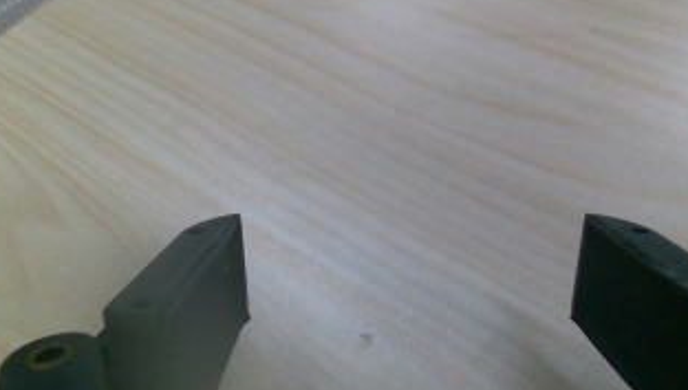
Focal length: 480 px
Say the depth of point (622,199). Use a full sentence.
Relative to the camera, point (622,199) sits at a depth of 140 mm.

What's the distance from my viewpoint to point (215,91)? Use a full sentence.
Point (215,91) sits 180 mm from the camera.

is point (490,311) nearer to camera compared to point (38,201)
Yes.

